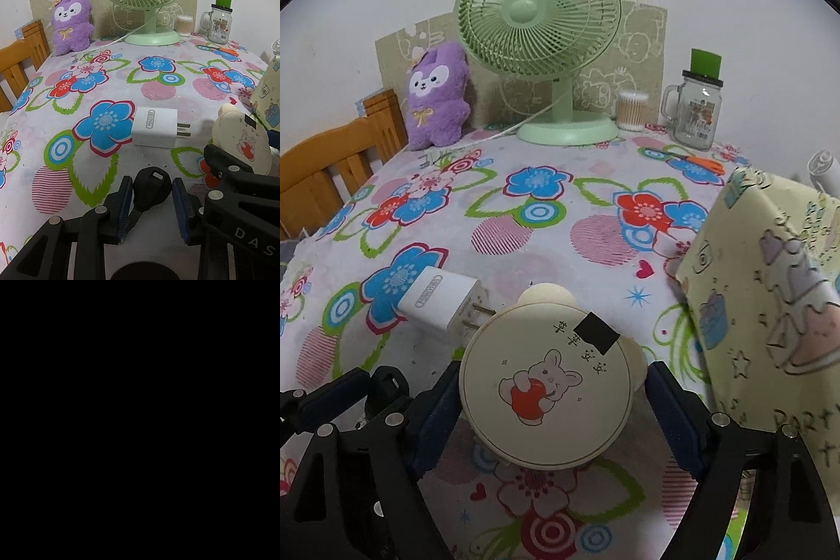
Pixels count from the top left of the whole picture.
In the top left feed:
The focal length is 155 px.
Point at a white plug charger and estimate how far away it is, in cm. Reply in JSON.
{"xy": [155, 127], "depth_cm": 15.3}
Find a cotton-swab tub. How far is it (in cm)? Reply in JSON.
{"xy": [184, 25], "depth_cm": 40.2}
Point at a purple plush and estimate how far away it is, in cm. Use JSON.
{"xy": [72, 27], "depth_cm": 31.1}
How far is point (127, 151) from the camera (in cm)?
16.4
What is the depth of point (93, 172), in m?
0.149
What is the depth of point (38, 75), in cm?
29.7
